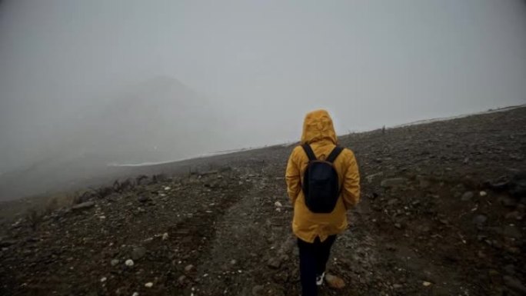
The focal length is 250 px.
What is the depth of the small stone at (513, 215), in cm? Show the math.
Endpoints: (506, 213), (524, 216)
True size ≈ 36.9 cm
Size in the image = √((524 - 506)² + (216 - 213)²) = 18 px
Distance = focal length × true size / size in the image = 250 × 36.9 / 18 = 512.5 cm
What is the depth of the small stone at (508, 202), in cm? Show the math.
Endpoints: (498, 198), (516, 205)
True size ≈ 40.6 cm
Size in the image = √((516 - 498)² + (205 - 198)²) = 19 px
Distance = focal length × true size / size in the image = 250 × 40.6 / 19 = 534.2 cm
